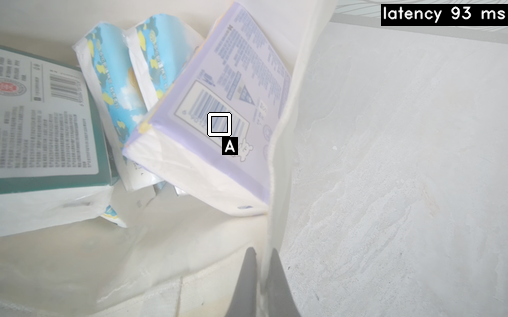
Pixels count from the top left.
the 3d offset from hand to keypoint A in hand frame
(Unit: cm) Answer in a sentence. Relative to the jaws and in their own frame, keypoint A is 2.4 centimetres to the left, 5.7 centimetres up and 4.0 centimetres forward.
